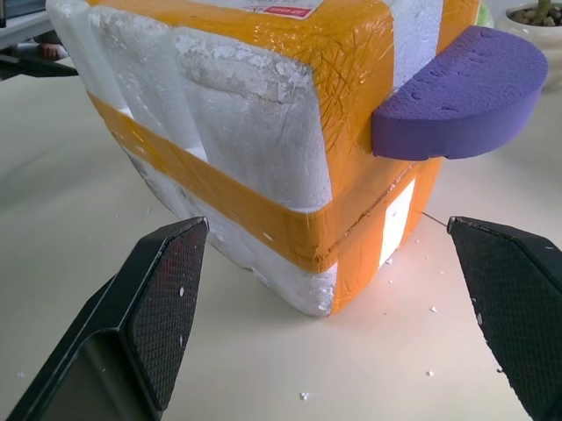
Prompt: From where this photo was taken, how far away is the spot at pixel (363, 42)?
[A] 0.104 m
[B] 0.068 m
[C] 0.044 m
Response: [A] 0.104 m

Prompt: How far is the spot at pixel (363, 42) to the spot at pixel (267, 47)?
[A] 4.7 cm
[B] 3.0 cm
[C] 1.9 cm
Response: [B] 3.0 cm

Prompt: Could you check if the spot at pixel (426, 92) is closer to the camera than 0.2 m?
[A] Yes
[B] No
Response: [A] Yes

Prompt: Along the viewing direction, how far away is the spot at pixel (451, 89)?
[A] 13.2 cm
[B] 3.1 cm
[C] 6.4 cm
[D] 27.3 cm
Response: [A] 13.2 cm

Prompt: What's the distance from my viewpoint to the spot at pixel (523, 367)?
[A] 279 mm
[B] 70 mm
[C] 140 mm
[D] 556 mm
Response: [B] 70 mm

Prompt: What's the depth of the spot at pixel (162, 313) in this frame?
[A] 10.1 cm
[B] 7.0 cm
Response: [B] 7.0 cm

